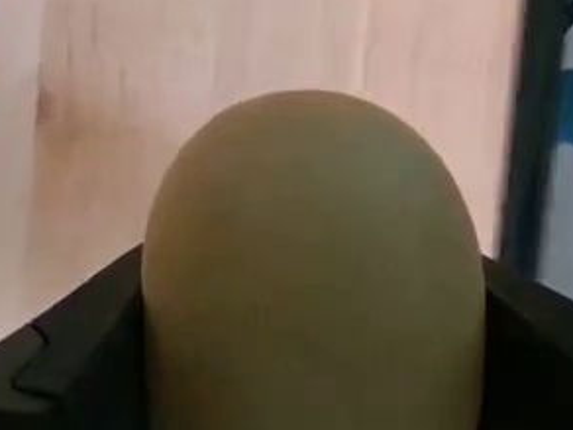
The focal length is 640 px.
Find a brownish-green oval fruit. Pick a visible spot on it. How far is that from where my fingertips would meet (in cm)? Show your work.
Where the fingertips would meet: at (305, 277), depth ≈ 11.0 cm
Brownish-green oval fruit: at (312, 285), depth ≈ 7.5 cm
Forward = object depth − fingertip depth = 7.5 − 11.0 = -3.5 cm
Right of the fingertips ≈ -0.2 cm
Down from the fingertips ≈ -0.5 cm
Distance = √(forward² + right² + down²) = √((-3.5)² + (-0.2)² + (-0.5)²) = 3.5 cm
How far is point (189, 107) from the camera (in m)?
0.173
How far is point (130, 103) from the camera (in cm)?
16.8
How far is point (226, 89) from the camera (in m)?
0.177
